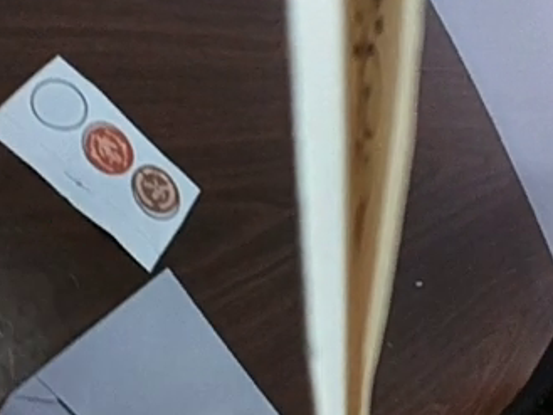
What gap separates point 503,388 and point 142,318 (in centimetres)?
37.2

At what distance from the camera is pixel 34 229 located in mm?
253

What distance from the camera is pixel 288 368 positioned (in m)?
0.324

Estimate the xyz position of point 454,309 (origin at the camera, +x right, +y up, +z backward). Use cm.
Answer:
(15.7, -9.1, -47.9)

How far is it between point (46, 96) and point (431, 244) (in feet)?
1.138

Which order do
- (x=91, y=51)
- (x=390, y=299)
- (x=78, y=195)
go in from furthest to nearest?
1. (x=390, y=299)
2. (x=91, y=51)
3. (x=78, y=195)

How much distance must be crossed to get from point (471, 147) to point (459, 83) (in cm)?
11.2

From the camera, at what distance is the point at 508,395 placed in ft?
1.602

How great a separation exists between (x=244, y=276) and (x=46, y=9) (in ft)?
0.653

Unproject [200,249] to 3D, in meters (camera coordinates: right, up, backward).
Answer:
(-0.043, -0.023, -0.317)

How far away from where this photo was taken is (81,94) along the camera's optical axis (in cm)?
30.1

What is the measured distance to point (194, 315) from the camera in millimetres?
294

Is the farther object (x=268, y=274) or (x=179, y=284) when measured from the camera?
(x=268, y=274)

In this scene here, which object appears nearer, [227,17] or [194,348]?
[194,348]

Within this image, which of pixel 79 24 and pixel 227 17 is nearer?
pixel 79 24

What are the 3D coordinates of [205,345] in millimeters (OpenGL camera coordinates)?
(-38, -72, -291)

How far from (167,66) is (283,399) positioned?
0.219 meters

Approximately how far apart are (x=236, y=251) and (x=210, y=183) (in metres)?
0.044

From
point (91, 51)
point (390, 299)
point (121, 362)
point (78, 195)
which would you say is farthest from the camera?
point (390, 299)

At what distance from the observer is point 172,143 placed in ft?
1.097

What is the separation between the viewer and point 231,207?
0.346 meters

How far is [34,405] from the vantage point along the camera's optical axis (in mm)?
218

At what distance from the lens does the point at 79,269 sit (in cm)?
26.2
